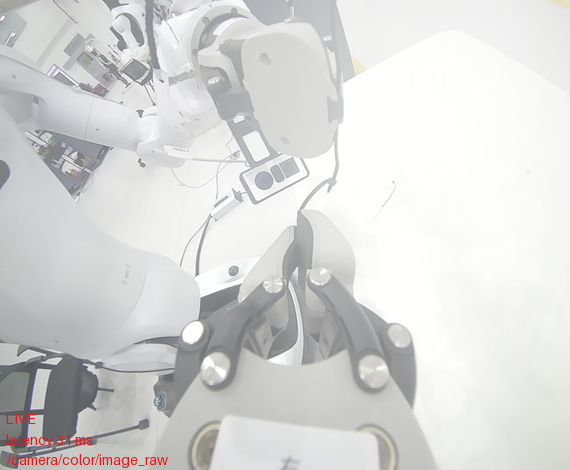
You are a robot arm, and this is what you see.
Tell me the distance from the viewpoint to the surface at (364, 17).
about 222.0 cm
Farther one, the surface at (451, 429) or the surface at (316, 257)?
the surface at (451, 429)
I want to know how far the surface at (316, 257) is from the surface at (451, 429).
about 34.0 cm
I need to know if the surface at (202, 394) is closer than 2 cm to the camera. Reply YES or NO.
NO
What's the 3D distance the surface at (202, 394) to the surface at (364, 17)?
about 324.2 cm
